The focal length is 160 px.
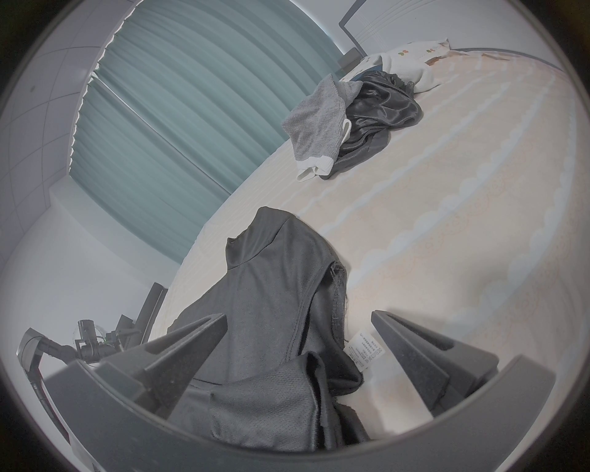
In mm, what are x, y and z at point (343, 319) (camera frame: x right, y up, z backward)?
(39, -67, -115)

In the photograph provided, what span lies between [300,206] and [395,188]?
6.37 inches

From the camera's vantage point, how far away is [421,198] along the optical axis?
125mm

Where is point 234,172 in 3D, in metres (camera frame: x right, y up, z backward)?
(-0.608, 0.639, -1.490)

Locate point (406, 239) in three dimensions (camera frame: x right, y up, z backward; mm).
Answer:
(94, -3, -117)

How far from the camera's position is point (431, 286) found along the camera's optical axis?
0.277ft

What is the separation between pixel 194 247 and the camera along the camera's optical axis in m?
1.054

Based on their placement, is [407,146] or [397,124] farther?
[397,124]

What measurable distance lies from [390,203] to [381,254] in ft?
0.194

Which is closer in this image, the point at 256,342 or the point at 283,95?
the point at 256,342

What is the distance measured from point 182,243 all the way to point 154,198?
2.444ft

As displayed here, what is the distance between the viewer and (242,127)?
124.2cm

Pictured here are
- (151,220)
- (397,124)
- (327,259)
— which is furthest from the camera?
(151,220)

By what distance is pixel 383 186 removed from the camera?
0.169 meters

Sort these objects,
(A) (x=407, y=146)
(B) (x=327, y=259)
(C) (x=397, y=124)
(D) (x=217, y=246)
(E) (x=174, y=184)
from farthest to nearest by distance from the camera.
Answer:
(E) (x=174, y=184) > (D) (x=217, y=246) > (C) (x=397, y=124) > (A) (x=407, y=146) > (B) (x=327, y=259)

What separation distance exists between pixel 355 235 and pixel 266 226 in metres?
0.185

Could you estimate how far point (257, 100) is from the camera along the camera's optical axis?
43.59 inches

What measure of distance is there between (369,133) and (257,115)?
1393 millimetres

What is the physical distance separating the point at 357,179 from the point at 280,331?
21.5 centimetres

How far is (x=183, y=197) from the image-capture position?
159.2cm

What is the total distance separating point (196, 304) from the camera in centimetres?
36.0

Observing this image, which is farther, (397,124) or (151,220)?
(151,220)

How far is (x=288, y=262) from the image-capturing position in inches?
7.82
